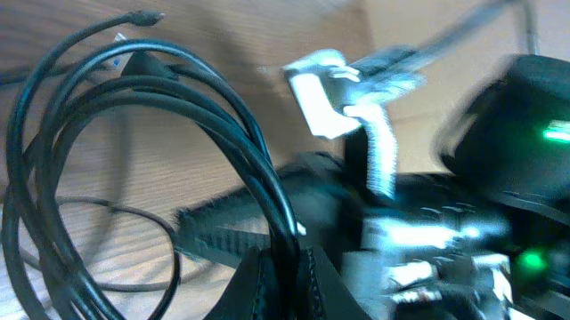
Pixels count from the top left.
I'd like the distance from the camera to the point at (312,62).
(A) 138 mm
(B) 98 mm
(A) 138 mm
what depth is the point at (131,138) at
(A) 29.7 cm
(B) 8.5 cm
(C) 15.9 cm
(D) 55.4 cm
(A) 29.7 cm
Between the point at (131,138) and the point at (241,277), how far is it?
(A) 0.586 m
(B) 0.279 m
(B) 0.279 m
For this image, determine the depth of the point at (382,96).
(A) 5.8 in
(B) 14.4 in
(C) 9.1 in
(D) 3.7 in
(A) 5.8 in
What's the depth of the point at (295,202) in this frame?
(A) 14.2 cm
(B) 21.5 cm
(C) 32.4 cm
(A) 14.2 cm
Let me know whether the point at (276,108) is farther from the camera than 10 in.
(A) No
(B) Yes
(B) Yes
